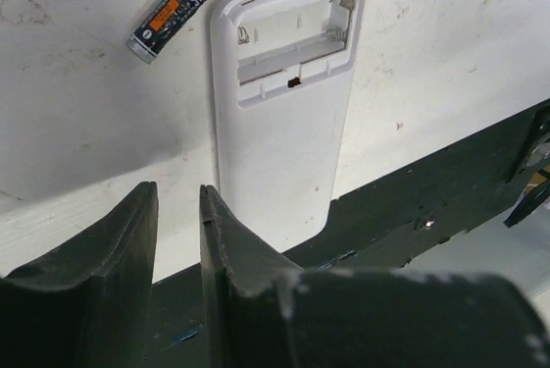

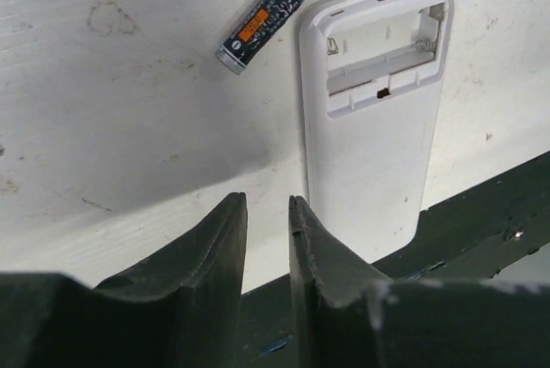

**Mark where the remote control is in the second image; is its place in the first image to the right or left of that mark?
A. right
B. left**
B. left

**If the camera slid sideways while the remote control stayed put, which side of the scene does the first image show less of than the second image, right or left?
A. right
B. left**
B. left

